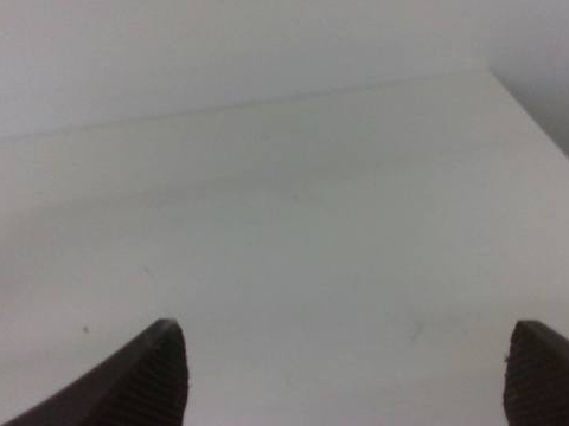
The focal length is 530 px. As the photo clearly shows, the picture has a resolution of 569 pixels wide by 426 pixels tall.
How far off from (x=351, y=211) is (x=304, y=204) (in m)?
0.042

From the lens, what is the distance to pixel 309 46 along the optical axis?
60.7 cm

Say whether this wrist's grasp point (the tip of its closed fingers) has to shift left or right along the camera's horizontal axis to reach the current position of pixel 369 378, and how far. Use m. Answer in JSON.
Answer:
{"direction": "right", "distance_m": 0.032}

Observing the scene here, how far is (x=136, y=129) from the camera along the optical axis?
0.636 metres

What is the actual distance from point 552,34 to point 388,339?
467 mm

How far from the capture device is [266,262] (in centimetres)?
38.6

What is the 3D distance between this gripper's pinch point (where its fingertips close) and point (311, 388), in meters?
0.181

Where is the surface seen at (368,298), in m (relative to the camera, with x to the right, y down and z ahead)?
(0.053, 0.054, 0.336)

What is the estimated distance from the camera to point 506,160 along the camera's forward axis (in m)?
0.442

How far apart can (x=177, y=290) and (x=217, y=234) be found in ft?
0.214

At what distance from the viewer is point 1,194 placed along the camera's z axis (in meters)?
0.551

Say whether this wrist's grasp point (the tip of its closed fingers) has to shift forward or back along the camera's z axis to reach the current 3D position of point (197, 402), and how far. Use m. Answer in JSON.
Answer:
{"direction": "forward", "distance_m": 0.176}

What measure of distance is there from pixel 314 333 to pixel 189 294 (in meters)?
0.100

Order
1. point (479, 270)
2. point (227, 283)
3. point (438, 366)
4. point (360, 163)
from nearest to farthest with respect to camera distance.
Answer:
1. point (438, 366)
2. point (479, 270)
3. point (227, 283)
4. point (360, 163)

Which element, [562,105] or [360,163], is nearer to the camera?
[360,163]

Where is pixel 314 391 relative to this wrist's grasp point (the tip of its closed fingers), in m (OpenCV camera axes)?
(0.003, 0.063, 0.168)

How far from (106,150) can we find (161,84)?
0.104 meters

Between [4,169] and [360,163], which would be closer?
[360,163]

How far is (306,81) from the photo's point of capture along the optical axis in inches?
24.76

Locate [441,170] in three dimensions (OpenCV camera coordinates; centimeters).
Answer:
(13.2, -3.5, 44.5)

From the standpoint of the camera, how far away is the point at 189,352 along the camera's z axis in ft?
1.073

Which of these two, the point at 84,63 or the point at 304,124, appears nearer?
the point at 304,124

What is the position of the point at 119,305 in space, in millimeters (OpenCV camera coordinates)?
(-113, 64, 374)

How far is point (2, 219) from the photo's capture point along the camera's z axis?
0.507 metres

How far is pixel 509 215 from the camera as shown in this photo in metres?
0.379

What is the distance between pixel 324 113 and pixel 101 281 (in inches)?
11.92

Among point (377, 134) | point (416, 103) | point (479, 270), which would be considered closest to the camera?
point (479, 270)
